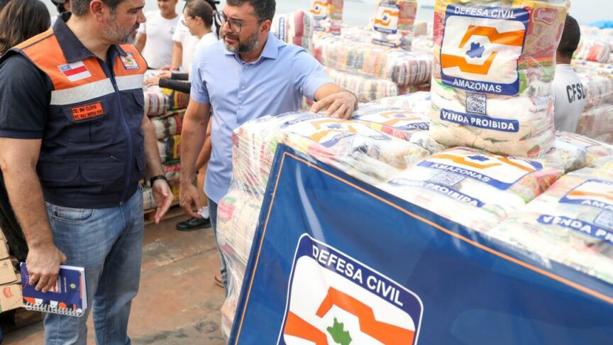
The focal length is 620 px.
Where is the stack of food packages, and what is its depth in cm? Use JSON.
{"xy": [497, 57], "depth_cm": 156.8}
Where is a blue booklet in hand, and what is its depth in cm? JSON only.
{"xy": [58, 293], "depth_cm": 188.6}
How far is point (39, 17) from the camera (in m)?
2.45
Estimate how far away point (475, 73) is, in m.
1.60
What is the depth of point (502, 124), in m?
1.60
